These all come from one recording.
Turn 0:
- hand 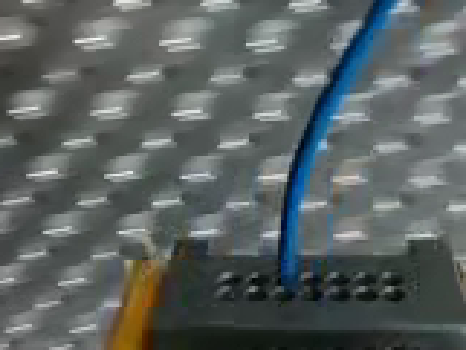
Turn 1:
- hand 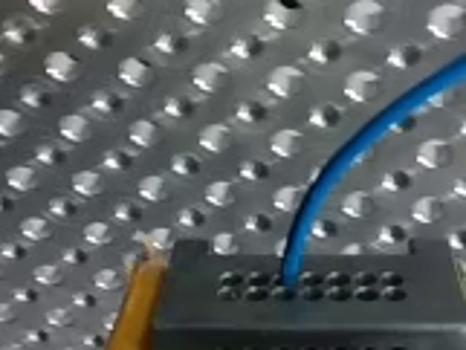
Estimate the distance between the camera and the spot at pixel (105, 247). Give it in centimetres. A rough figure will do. 28
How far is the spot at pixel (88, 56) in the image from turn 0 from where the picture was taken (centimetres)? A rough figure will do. 21
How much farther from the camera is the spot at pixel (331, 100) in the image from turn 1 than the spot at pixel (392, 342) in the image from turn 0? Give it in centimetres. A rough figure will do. 12
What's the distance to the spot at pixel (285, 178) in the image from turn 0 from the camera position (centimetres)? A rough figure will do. 23
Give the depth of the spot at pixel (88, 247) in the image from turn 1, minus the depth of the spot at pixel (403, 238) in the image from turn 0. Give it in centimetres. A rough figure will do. 4
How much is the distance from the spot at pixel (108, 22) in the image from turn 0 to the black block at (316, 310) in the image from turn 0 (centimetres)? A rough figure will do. 11
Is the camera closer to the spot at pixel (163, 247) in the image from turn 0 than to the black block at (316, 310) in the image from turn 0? no
